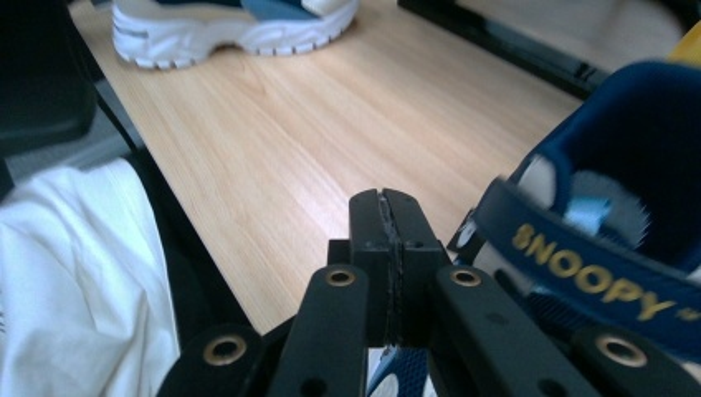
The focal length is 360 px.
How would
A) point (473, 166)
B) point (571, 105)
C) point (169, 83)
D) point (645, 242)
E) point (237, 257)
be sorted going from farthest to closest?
point (169, 83), point (571, 105), point (473, 166), point (237, 257), point (645, 242)

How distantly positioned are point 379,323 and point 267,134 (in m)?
0.214

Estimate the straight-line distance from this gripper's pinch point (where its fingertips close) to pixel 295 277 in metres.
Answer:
0.104

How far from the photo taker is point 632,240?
0.139m

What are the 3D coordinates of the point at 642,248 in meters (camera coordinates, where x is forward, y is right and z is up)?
(0.135, 0.111, -0.019)

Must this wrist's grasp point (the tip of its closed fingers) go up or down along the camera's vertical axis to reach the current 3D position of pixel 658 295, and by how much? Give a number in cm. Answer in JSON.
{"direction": "down", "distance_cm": 1.8}

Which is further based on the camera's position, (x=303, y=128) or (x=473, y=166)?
(x=303, y=128)

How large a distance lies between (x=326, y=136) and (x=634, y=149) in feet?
0.587

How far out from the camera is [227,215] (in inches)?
8.93

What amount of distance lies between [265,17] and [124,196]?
0.642 feet

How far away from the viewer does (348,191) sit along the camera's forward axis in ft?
0.765

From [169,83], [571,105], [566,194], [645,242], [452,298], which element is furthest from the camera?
[169,83]

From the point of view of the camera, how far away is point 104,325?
0.229 metres

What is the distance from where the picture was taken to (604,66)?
293mm

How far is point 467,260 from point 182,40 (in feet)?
1.004

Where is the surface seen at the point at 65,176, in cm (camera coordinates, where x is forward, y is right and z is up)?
(30.3, -24.2, 1.9)

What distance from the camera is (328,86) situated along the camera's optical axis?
297 millimetres

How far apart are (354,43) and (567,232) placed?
28.2 centimetres

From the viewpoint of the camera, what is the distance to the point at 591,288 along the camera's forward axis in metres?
0.097

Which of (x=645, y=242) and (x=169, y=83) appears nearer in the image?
(x=645, y=242)

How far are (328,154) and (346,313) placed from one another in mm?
198

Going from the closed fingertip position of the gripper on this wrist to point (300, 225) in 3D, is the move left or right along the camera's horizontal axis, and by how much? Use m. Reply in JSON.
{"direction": "left", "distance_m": 0.039}

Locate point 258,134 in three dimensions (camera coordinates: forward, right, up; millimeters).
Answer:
(268, -68, 47)

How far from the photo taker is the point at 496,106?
0.892ft

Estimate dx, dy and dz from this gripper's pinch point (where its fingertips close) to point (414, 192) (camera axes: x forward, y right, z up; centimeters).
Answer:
(11.7, 3.2, 1.0)

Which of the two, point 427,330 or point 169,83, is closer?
point 427,330

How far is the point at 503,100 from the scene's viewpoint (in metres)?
0.276
